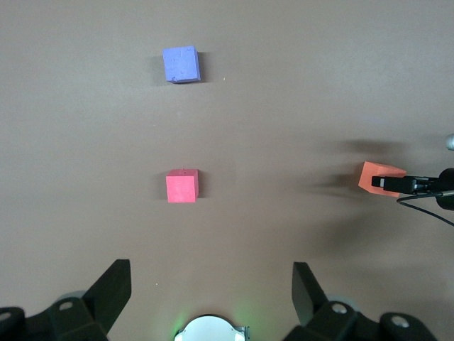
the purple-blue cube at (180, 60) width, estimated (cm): 6
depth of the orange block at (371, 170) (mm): 595
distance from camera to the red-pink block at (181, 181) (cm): 58
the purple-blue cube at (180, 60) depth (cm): 52
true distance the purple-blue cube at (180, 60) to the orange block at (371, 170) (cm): 46
